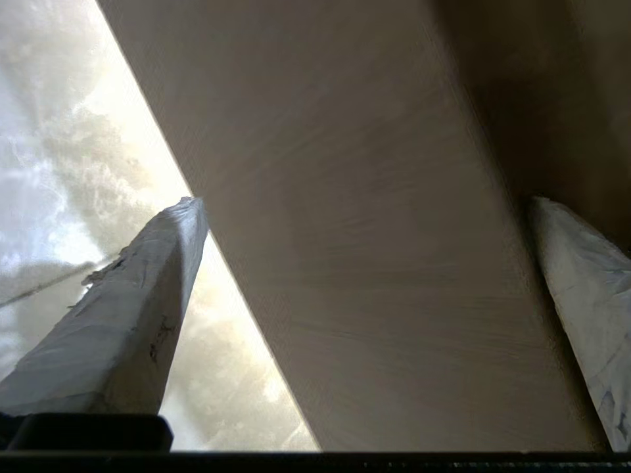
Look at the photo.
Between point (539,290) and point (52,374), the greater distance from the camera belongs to point (539,290).
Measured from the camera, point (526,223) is 129 mm away.
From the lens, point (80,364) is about 73 mm away.
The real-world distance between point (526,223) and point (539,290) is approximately 21 mm.
